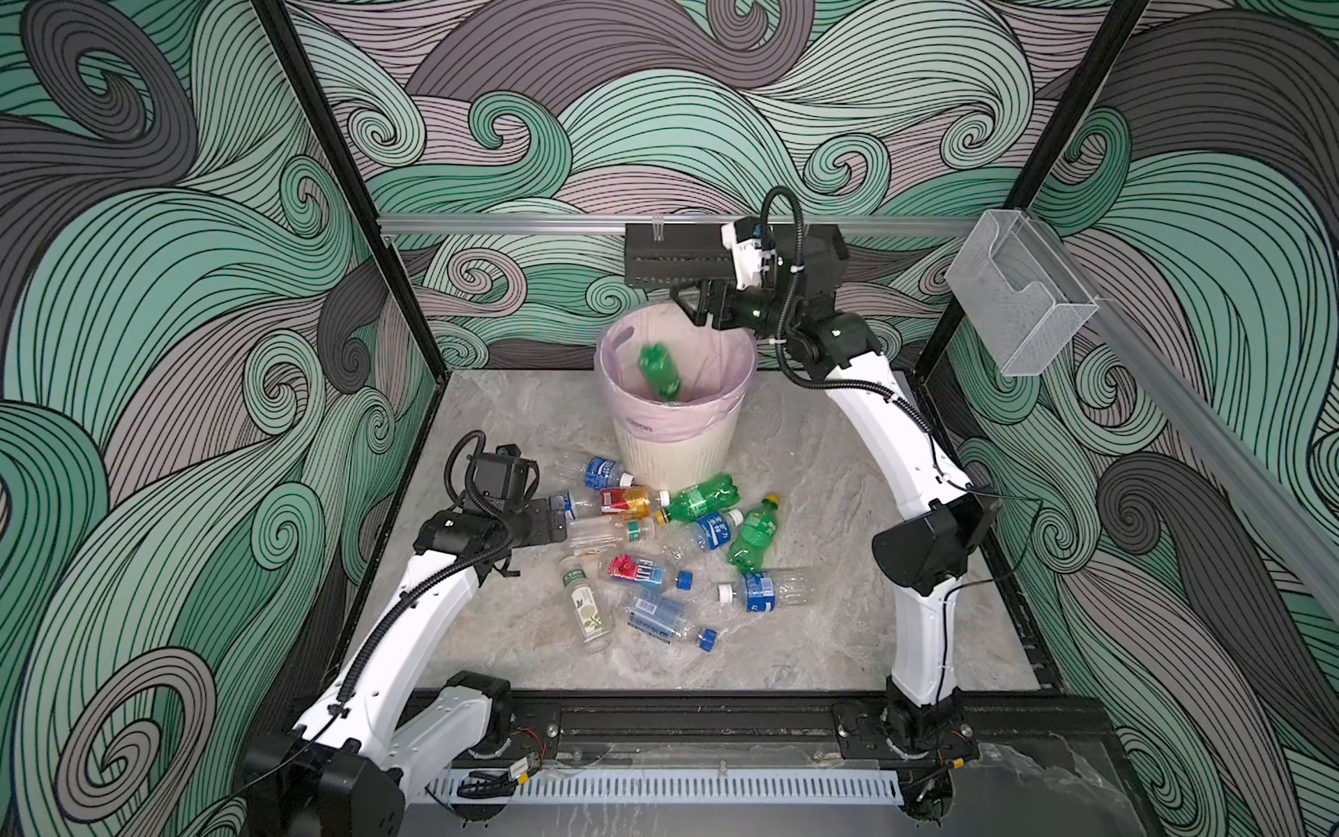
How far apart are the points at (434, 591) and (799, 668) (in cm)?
59.8
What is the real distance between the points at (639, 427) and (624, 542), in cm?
23.3
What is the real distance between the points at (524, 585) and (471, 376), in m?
0.558
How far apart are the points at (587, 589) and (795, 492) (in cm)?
45.5
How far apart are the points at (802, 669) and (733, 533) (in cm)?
23.7
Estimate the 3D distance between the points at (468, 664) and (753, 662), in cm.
46.0
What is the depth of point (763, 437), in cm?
111.4
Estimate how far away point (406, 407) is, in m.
1.129
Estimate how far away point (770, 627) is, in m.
0.853
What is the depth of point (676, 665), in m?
0.813
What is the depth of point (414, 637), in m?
0.453
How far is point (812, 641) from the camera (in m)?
0.836
